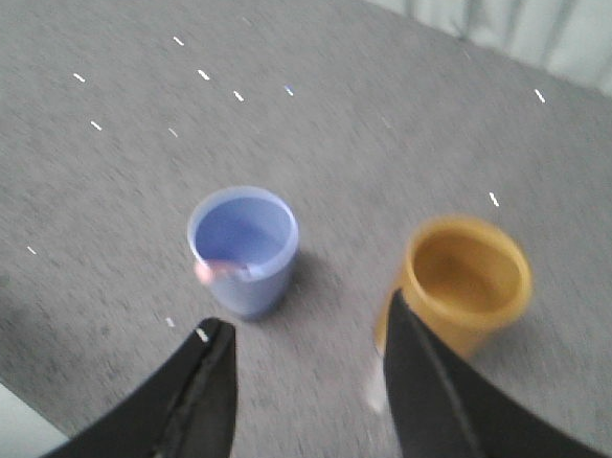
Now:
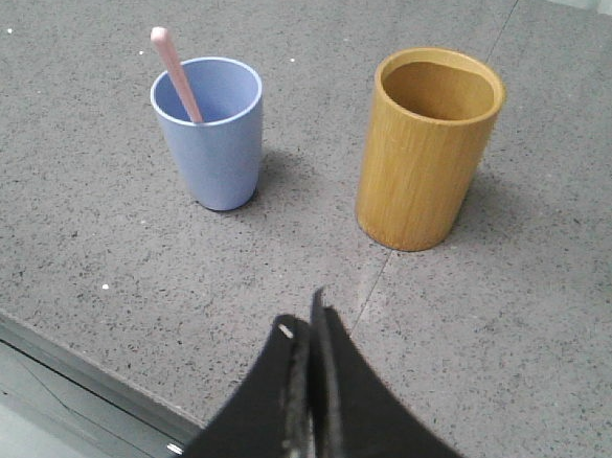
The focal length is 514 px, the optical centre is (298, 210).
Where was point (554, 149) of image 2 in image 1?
[576, 274]
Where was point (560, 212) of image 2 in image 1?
[570, 353]
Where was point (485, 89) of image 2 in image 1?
[514, 271]
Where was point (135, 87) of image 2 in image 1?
[170, 157]
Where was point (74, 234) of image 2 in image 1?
[105, 328]
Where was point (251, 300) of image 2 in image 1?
[263, 420]
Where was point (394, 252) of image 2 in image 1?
hidden
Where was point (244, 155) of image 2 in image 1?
[271, 286]
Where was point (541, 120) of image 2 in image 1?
[567, 238]
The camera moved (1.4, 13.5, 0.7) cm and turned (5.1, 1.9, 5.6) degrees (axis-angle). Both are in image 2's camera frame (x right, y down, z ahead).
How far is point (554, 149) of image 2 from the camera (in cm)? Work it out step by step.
Match in image 1: (576, 274)
Lens distortion: small
Without the rotation = (576, 274) rotated by (-5.1, -1.9, -5.6) degrees = (565, 293)
Disparity in y = 293 − 149 = 144 px
Pixels from centre = 293 − 210 = 83 px
Depth = (focal length × move down − pixels from centre × move ahead) ÷ disparity = (514 × 13.5 − 83 × 0.7) ÷ 144 = (6939 − 58.1) ÷ 144 = 6880.9 ÷ 144 = 47.8 cm
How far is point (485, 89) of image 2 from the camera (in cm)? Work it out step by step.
Match in image 1: (514, 271)
Lens distortion: small
Without the rotation = (514, 271) rotated by (-5.1, -1.9, -5.6) degrees = (504, 296)
Disparity in y = 296 − 89 = 207 px
Pixels from centre = 296 − 210 = 86 px
Depth = (focal length × move down − pixels from centre × move ahead) ÷ disparity = (514 × 13.5 − 86 × 0.7) ÷ 207 = (6939 − 60.2) ÷ 207 = 6878.8 ÷ 207 = 33.2 cm
